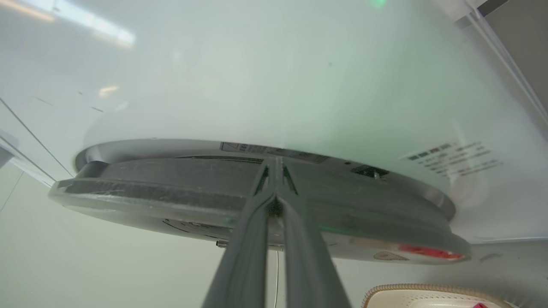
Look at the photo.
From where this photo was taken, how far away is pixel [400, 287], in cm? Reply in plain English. 42.3 cm, roughly.
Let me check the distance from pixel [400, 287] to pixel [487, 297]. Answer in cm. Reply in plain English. approx 15.0 cm
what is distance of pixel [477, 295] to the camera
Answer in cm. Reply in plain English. Its depth is about 31.4 cm.
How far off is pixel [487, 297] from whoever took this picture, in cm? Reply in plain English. Approximately 30.4 cm.
